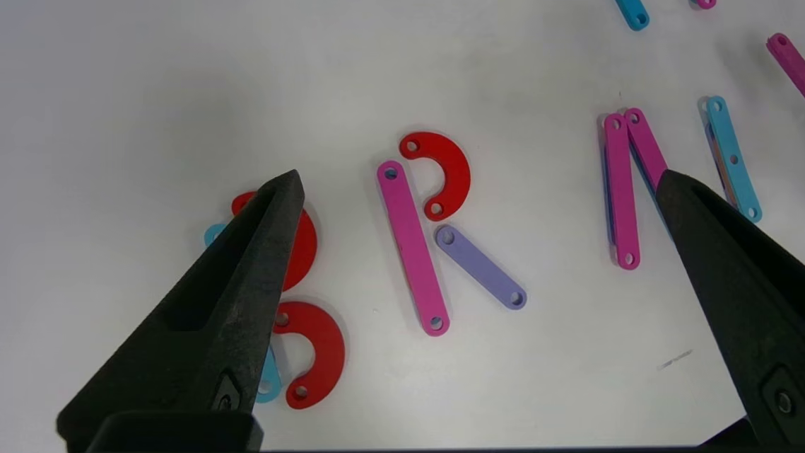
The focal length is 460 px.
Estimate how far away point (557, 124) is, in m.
0.38
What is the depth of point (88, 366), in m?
0.28
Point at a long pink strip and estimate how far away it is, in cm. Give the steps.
Location: (620, 188)
Edge pixels: (613, 114), (628, 269)
Span in pixels = sqrt((628 - 613)^2 + (269 - 114)^2) = 156 px
Physical span ≈ 13.0 cm
Depth = focal length * physical span / span in pixels = 460 * 13.0 / 156 = 38.3 cm
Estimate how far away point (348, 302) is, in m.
0.33
